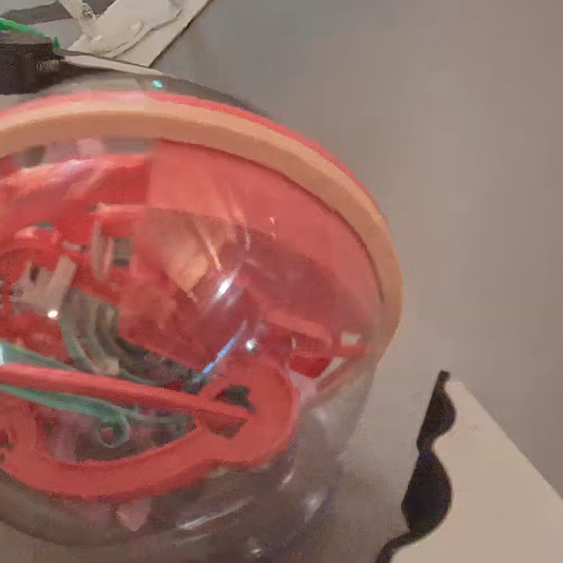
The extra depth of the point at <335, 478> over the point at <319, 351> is 0.09 metres.
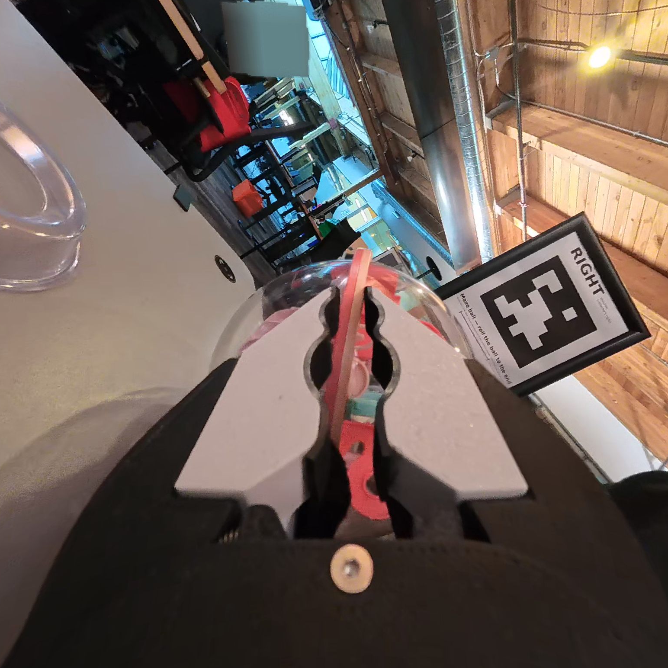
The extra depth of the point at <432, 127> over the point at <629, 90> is 1.45 metres.
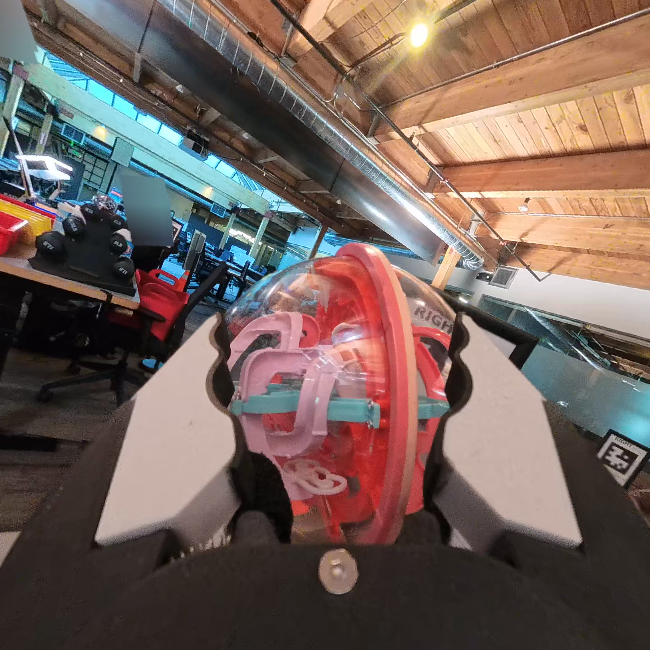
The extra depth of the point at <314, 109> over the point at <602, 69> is 1.37 metres.
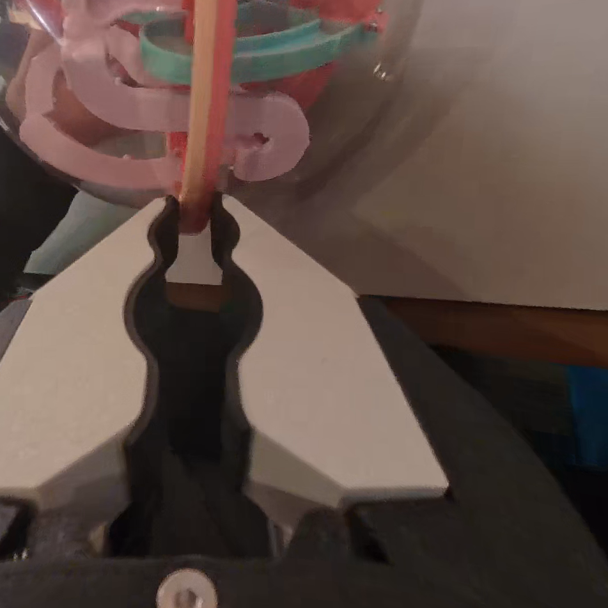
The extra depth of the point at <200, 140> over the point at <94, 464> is 0.05 metres.
